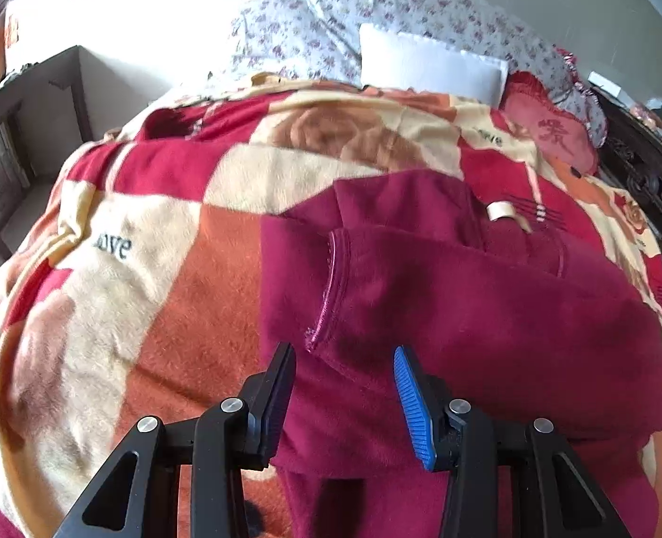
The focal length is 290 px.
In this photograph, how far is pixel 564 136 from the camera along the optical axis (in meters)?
0.565

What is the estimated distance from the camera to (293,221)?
0.560 feet

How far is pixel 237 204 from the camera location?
0.205 meters

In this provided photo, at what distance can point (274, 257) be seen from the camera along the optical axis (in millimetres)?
163

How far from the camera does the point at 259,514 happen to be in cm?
11.1

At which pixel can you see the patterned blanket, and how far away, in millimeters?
(134,305), 165 millimeters

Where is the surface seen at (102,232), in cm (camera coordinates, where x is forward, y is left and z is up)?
(19.9, 20.4, 3.5)

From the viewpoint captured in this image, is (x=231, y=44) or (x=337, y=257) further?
(x=231, y=44)

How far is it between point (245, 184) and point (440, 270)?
0.498ft

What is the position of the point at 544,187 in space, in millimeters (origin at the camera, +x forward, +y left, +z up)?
(337, -317, 127)

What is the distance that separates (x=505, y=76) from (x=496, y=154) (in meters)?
0.482

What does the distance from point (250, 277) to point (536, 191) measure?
1.305 feet

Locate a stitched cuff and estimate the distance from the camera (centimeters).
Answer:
[330, 286], 14.9 centimeters

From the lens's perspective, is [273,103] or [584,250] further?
[273,103]

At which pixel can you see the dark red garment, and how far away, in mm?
(488, 329), 146 mm

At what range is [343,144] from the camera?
0.283 metres

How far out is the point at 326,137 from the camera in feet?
0.922

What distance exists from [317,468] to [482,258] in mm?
153

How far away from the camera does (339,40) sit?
0.592 metres

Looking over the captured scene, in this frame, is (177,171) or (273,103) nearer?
(177,171)
